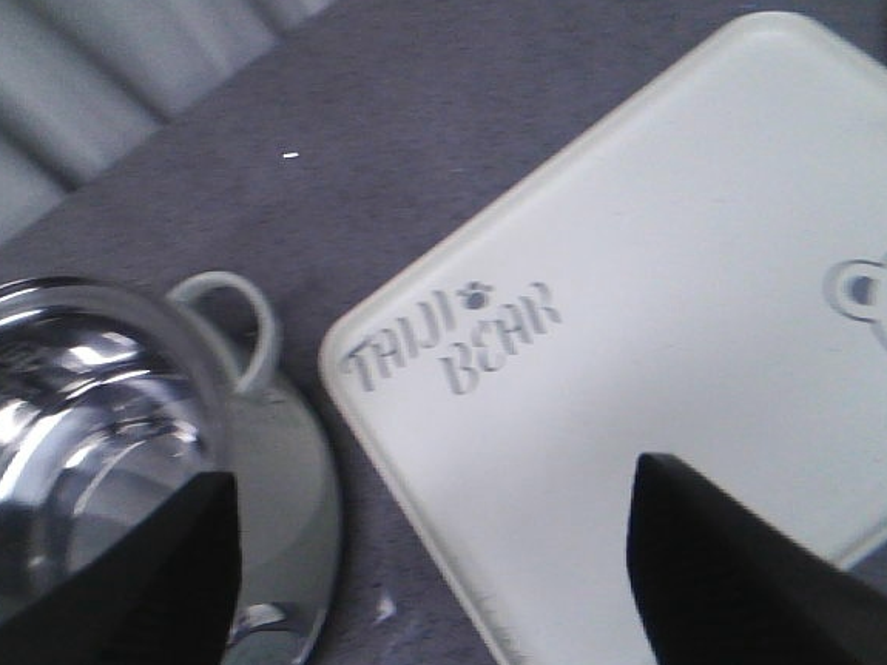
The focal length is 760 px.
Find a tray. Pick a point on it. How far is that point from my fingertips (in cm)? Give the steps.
Where the fingertips would meet: pixel (431, 509), depth ≈ 12.0 cm
Tray: pixel (702, 287), depth ≈ 43.2 cm
Ahead = object depth - fingertip depth = 43.2 - 12.0 = 31.2 cm
Right of the fingertips ≈ 15.3 cm
Down from the fingertips ≈ -4.8 cm
Distance = √(ahead² + right² + down²) = √(31.2² + 15.3² + (-4.8)²) = 35.1 cm
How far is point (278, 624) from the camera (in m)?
0.348
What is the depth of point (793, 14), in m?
0.476
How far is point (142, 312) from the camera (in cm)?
37.4
